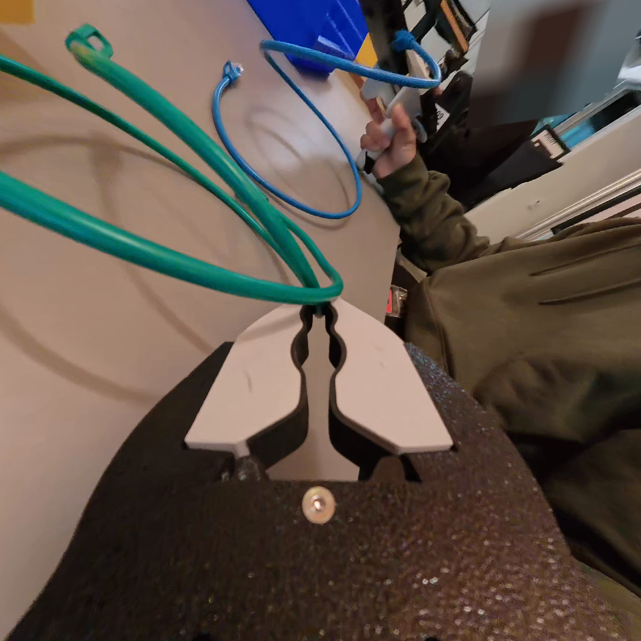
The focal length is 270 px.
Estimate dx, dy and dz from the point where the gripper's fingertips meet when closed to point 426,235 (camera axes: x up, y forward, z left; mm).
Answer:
(143, 344, -192)

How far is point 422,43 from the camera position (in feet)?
14.562

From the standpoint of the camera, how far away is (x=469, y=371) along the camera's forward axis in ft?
1.050

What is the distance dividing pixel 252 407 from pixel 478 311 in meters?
0.381

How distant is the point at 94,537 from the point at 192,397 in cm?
3.2

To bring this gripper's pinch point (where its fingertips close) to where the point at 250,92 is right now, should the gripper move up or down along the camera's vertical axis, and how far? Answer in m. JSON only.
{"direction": "up", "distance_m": 0.250}

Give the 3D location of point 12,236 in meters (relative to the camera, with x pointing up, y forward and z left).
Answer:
(0.037, 0.117, 0.134)

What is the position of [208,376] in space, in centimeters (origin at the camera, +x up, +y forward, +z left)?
(-1.7, 8.1, 3.4)

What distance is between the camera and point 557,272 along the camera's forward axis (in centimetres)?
37.6

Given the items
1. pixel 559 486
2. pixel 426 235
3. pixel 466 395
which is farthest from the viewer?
pixel 426 235

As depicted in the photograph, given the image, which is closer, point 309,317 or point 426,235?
point 309,317

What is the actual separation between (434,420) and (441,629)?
3.8 centimetres

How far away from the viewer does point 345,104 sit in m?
0.549

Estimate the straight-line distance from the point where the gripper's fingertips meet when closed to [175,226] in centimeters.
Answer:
11.1

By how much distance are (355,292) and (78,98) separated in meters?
0.243

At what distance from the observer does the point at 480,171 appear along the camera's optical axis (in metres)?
1.113

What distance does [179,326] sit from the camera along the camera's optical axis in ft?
0.496

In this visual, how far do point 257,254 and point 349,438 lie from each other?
17.7 centimetres

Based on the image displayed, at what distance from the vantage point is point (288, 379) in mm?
80

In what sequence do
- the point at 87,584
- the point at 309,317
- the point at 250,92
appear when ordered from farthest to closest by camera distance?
the point at 250,92
the point at 309,317
the point at 87,584

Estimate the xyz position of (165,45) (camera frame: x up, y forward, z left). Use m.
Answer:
(0.242, 0.237, 0.137)

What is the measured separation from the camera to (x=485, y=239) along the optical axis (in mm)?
516

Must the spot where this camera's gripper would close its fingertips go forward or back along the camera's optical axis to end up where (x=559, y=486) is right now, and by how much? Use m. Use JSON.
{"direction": "forward", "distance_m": 0.120}

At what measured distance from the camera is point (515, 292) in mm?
384

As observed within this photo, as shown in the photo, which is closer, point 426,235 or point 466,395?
point 466,395

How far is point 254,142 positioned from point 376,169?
9.75 inches
